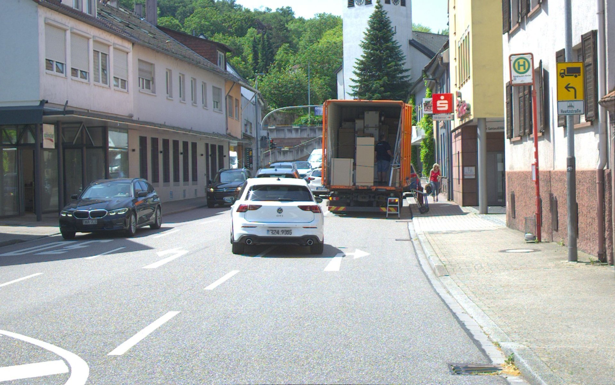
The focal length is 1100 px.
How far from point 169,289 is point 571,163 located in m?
9.19

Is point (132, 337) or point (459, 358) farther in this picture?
point (132, 337)

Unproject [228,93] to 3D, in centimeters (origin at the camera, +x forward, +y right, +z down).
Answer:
(6310, -442, -545)

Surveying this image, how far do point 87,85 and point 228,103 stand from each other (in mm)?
25423

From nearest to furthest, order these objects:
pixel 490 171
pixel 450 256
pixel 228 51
pixel 450 256 → pixel 490 171 → pixel 228 51

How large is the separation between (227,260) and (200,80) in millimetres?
36888

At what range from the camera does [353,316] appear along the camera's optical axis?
12086mm

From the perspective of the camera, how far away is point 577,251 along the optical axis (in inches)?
753

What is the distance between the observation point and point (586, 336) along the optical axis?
1052 cm

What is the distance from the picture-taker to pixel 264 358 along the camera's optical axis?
30.1ft

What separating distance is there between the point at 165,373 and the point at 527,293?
6.99 metres

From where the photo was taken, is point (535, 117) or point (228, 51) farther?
point (228, 51)

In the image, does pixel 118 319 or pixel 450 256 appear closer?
pixel 118 319

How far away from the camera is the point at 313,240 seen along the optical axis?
65.8 feet

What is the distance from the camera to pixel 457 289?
48.4 feet

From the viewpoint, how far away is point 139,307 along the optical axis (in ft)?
41.5

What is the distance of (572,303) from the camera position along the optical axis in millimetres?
13212

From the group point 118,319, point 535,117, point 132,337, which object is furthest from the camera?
point 535,117

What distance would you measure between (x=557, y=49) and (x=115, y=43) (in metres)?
23.0

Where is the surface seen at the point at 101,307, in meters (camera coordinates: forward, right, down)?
(12.59, -2.34, 1.35)

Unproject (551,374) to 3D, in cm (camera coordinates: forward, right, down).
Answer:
(808, 181, 136)

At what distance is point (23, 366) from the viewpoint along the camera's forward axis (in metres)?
8.70

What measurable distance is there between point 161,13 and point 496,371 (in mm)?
58788
